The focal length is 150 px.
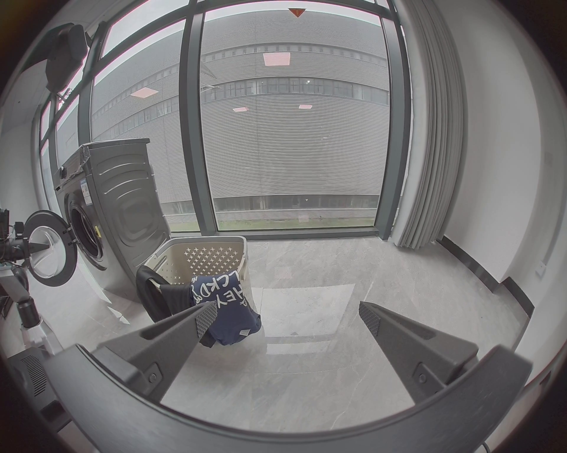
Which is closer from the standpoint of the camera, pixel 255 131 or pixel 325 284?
pixel 325 284

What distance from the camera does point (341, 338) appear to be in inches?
20.76

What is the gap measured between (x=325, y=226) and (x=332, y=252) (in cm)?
29.8

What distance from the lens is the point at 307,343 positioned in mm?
521

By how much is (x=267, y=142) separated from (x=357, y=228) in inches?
40.53

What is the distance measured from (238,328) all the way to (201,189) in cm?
95.3

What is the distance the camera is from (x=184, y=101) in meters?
0.699

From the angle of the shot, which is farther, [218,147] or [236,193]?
[236,193]

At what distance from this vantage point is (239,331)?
43.2 centimetres

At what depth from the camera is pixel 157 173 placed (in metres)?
1.018

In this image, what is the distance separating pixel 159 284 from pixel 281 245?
86.7 cm

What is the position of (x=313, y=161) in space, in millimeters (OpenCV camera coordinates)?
(214, -473, 1053)

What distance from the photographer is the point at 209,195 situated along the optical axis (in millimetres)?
1136

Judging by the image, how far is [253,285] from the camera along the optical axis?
2.691ft

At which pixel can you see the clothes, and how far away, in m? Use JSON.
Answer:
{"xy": [228, 301], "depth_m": 0.387}

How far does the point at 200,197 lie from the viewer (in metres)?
1.020

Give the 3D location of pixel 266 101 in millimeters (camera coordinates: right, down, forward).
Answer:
(-118, -838, 852)
